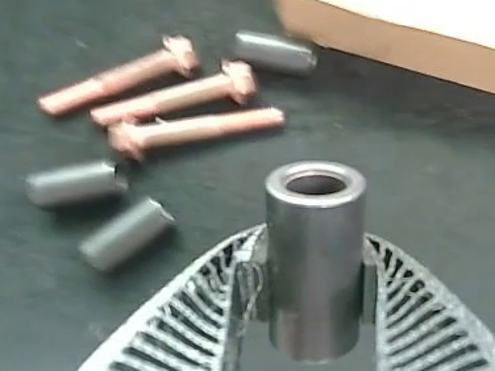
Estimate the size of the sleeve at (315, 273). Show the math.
Actual size ~ 4.1 cm
Edges: (315, 162), (315, 362)
Size in pixels = 362 - 162 = 200 px
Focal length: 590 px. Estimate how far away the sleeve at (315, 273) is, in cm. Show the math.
Distance = focal length * actual size / size in pixels = 590 * 4.1 / 200 = 12.1 cm
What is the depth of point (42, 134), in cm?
30.1
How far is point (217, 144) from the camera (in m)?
0.288
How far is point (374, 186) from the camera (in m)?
0.271
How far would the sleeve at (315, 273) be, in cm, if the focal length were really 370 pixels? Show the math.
Distance = focal length * actual size / size in pixels = 370 * 4.1 / 200 = 7.6 cm
